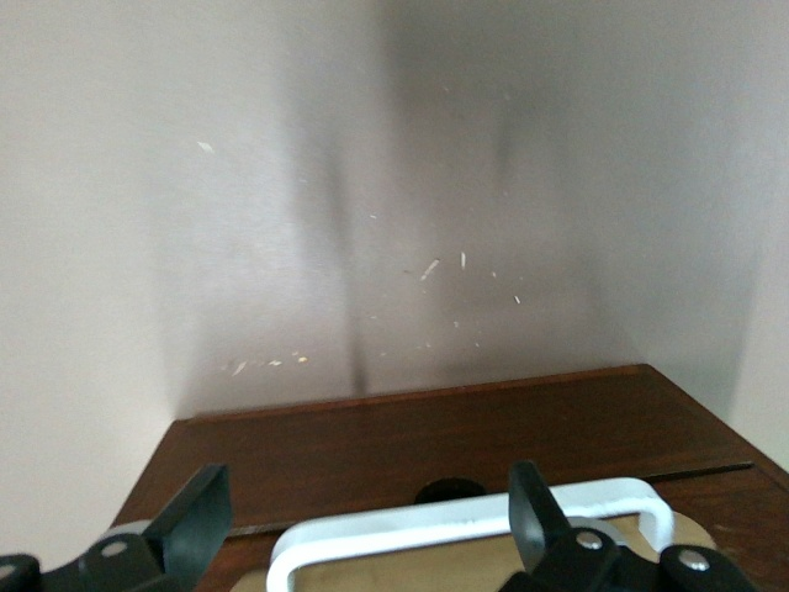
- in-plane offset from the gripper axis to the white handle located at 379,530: right 0.3cm; down 2.6cm
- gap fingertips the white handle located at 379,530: 3.0cm
